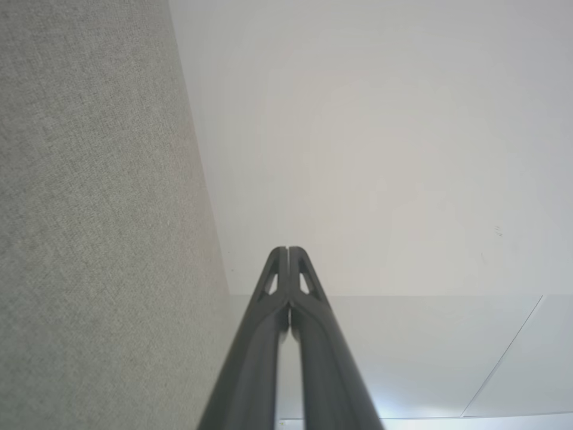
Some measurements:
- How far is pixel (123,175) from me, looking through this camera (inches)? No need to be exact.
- The distance from the camera to pixel (123,175) is 8 in.
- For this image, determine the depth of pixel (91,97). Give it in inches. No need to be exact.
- In this image, the depth of pixel (91,97) is roughly 7 in.
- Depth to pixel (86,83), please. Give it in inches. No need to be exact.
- From the viewpoint of this photo, pixel (86,83) is 7 in away.
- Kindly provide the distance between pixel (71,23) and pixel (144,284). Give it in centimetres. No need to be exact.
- Measured in 3D, the distance from pixel (71,23) to pixel (144,284) is 18 cm.
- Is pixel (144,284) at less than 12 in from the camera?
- Yes.
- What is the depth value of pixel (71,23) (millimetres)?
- From the lens, pixel (71,23) is about 161 mm away.
